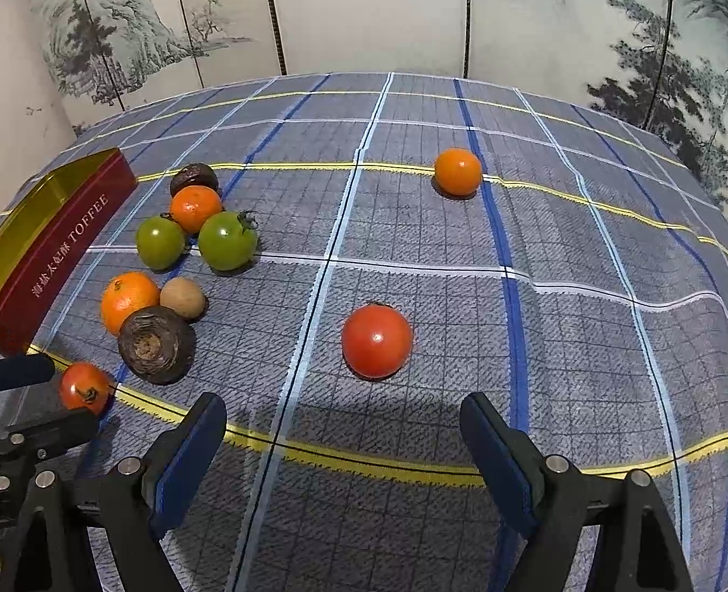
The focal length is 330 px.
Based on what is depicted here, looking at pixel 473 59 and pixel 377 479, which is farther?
pixel 473 59

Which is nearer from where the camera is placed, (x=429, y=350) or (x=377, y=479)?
(x=377, y=479)

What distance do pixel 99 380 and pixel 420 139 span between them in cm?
31.9

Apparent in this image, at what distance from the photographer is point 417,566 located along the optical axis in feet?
0.315

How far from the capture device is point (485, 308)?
0.168 metres

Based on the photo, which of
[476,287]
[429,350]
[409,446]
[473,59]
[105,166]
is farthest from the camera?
[473,59]

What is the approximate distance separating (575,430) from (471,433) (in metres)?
0.074

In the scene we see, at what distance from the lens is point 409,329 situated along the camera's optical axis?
0.460ft

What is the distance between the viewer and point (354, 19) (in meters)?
0.620

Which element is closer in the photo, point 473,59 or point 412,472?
point 412,472

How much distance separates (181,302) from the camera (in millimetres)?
158

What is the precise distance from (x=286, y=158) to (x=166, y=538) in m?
0.296

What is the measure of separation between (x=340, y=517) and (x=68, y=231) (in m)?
0.303

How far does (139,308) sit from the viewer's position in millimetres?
150

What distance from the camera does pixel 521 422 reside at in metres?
0.129

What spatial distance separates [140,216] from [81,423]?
0.680 feet

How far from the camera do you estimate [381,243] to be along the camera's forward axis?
20.3 centimetres

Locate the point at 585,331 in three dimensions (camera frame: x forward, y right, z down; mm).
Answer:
(156, 126, 19)

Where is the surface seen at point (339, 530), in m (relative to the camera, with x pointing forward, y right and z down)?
(0.107, -0.008, 0.093)

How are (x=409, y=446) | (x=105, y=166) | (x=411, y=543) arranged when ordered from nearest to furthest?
(x=411, y=543), (x=409, y=446), (x=105, y=166)

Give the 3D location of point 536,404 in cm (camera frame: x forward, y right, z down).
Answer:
(13.4, 8.2, 5.0)

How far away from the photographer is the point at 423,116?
330mm

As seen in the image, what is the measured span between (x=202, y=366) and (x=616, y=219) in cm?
32.4
